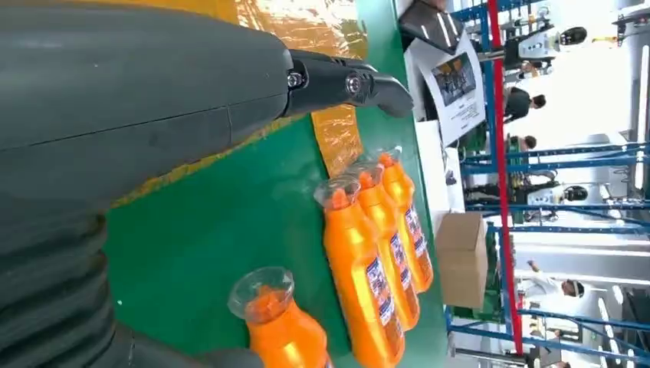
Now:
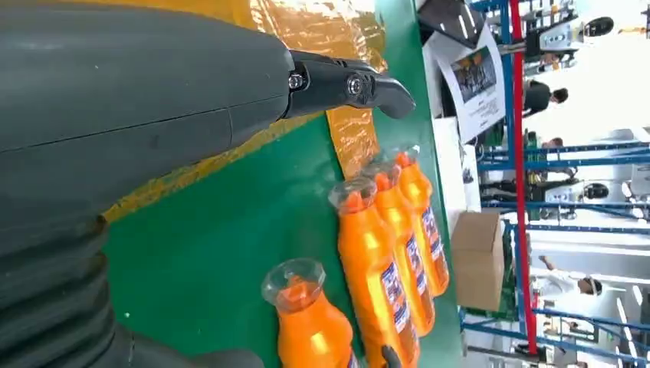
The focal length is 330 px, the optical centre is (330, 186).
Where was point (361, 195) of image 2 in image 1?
[345, 192]
